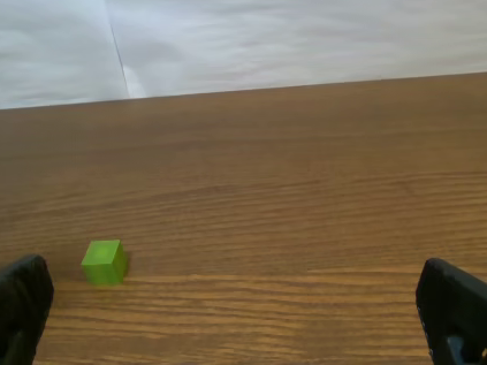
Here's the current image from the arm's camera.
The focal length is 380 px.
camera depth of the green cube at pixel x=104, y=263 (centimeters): 30
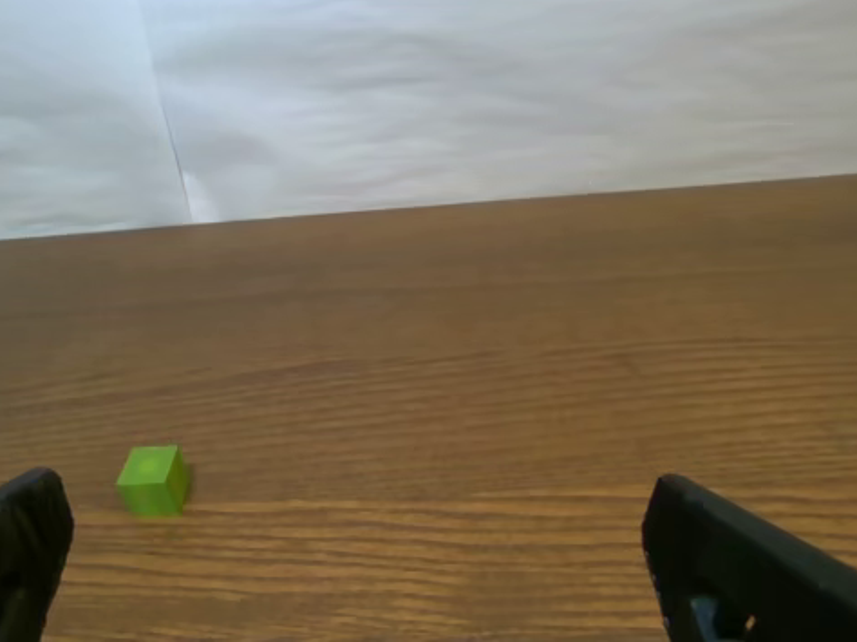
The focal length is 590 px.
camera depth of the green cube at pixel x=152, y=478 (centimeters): 31
